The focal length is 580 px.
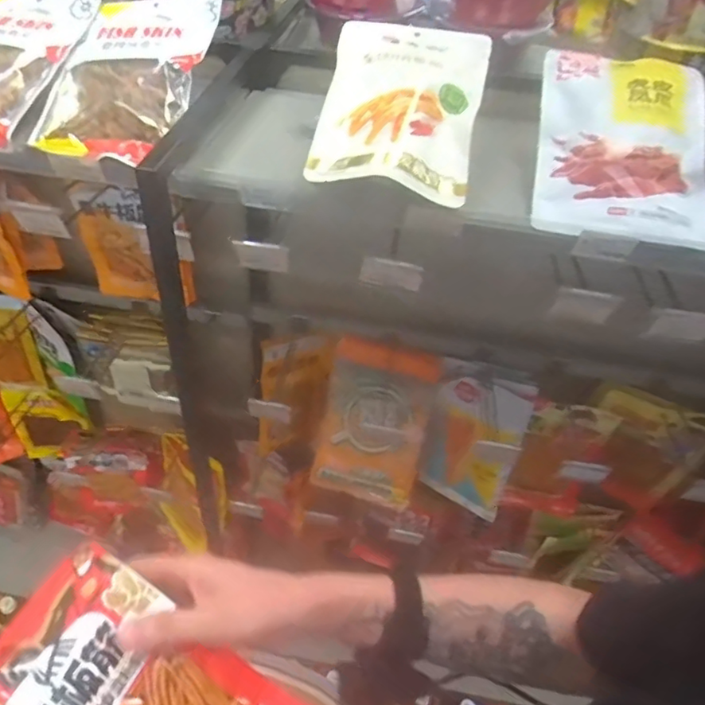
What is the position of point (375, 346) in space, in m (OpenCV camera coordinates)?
(0.037, -0.011, 0.968)

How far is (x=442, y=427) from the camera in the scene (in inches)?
39.38

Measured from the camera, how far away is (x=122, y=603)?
40.0cm

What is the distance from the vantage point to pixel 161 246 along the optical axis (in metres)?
0.550

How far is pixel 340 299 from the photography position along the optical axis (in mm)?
957

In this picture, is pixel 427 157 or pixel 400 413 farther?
pixel 400 413

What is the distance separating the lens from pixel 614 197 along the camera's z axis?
560 millimetres

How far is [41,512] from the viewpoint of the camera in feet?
4.569

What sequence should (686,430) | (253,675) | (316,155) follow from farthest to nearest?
1. (686,430)
2. (316,155)
3. (253,675)

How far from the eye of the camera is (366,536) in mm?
1190

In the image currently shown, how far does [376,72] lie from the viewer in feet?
1.936

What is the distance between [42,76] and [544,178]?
0.548 metres

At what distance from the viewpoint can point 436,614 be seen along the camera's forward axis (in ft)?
1.452

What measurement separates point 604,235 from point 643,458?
620 millimetres

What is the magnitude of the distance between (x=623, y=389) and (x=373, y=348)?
0.419m

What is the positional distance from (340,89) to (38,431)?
3.453 ft

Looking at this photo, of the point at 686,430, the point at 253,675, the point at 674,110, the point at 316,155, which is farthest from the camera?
the point at 686,430

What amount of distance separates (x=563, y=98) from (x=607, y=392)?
21.20 inches

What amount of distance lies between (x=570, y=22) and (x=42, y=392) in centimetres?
207.4

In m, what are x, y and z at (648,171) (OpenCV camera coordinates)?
(0.291, -0.179, 0.573)

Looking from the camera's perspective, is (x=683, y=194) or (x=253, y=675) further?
(x=683, y=194)

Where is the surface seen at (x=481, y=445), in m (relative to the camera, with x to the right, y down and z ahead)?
(0.173, 0.125, 0.788)

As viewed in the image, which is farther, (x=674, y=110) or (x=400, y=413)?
(x=400, y=413)
